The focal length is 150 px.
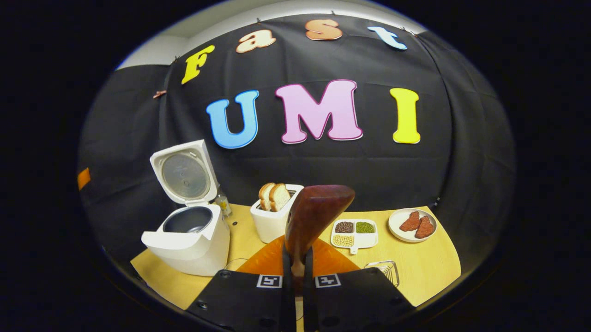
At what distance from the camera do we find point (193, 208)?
43.2cm

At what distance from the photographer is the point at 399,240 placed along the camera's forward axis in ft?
1.120

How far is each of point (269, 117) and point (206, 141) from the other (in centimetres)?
40.1

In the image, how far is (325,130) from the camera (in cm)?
61.4

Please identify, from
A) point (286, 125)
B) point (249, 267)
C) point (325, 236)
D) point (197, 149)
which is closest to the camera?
point (249, 267)

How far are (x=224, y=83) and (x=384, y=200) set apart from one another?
1.103 metres

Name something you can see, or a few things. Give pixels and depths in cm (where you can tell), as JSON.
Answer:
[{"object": "wooden spoon", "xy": [314, 212], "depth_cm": 7.7}, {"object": "wire chopstick holder", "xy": [384, 268]}, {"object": "small bottle", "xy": [224, 203], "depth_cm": 61.4}, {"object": "wooden table", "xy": [429, 267]}, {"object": "white toaster", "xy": [273, 222], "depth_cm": 39.1}, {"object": "rice cooker", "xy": [189, 246], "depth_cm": 21.5}]

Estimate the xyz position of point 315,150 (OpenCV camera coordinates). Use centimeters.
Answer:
(8.7, -9.8, 64.9)

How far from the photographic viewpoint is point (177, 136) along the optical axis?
0.763m

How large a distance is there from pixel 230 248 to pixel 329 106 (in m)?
0.747

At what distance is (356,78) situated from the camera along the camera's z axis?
506mm

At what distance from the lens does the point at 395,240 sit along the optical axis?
1.130 feet

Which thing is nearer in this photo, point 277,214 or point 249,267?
point 249,267

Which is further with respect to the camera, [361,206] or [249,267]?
[361,206]

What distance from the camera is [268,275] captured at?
0.064 m

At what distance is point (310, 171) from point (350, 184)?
19.9 cm

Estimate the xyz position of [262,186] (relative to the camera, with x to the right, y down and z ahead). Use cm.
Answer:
(-17.4, 9.7, 76.3)

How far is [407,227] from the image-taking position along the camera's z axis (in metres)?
0.368
